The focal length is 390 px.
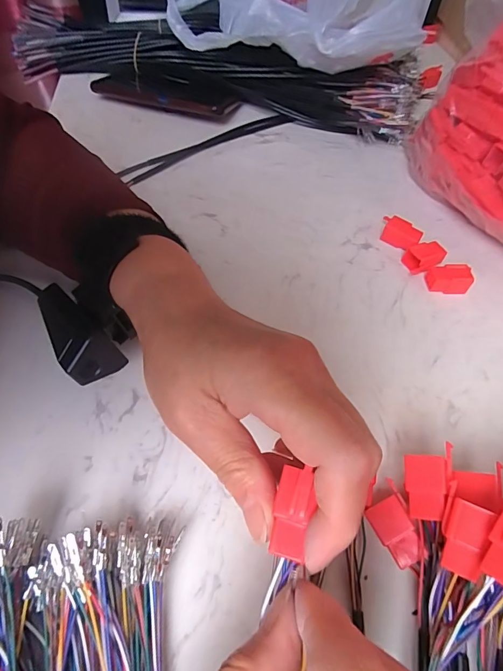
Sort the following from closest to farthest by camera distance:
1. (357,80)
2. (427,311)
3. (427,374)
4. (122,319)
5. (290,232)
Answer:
1. (122,319)
2. (427,374)
3. (427,311)
4. (290,232)
5. (357,80)

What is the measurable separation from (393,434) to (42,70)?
1.871ft

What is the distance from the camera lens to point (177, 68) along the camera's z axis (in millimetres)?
472

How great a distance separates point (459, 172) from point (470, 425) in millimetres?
217

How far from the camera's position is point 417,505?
0.19 metres

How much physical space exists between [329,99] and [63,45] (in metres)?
0.33

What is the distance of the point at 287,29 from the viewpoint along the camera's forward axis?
41.0 cm

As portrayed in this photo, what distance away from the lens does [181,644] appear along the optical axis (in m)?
0.18

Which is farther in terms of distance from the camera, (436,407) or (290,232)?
(290,232)

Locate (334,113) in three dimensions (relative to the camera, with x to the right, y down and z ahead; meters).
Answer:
(0.092, -0.246, 0.433)

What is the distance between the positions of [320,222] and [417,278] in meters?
0.10

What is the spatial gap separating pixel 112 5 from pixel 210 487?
0.64 m

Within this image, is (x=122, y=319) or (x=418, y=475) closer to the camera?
(x=418, y=475)

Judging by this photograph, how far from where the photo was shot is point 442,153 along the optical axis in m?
0.34

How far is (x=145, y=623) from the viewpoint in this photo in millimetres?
175

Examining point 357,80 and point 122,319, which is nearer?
point 122,319

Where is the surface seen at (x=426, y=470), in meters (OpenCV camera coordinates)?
(0.087, 0.067, 0.194)

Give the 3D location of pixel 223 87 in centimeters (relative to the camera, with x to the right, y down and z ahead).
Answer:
(-3.4, -29.5, 46.6)

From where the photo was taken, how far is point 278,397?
0.14 metres

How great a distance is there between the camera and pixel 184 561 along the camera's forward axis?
0.645 feet

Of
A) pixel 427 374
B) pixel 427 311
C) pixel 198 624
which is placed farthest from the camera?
pixel 427 311

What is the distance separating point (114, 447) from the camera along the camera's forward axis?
0.23 meters

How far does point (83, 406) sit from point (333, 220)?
261 millimetres
